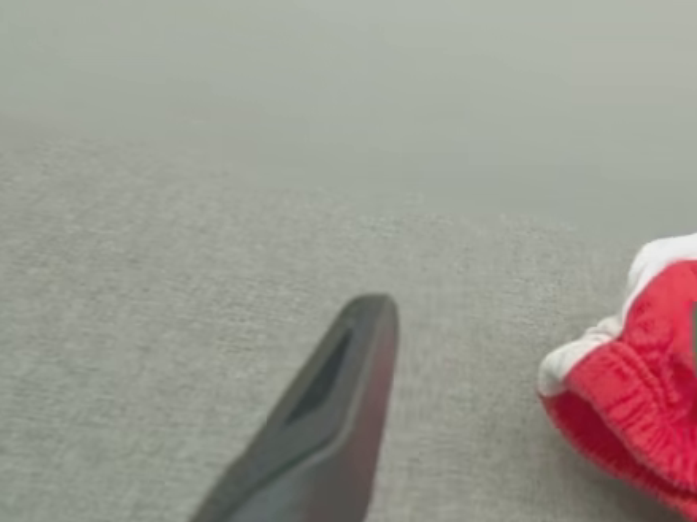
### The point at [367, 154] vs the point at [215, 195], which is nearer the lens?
point at [215, 195]

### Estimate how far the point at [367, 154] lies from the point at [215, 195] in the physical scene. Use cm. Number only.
33.7

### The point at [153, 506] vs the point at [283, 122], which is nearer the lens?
point at [153, 506]

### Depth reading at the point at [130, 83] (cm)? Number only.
67.5

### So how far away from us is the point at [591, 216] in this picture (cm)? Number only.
63.5

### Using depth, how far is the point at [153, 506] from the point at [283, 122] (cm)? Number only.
49.1

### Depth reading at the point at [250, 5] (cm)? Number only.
61.5

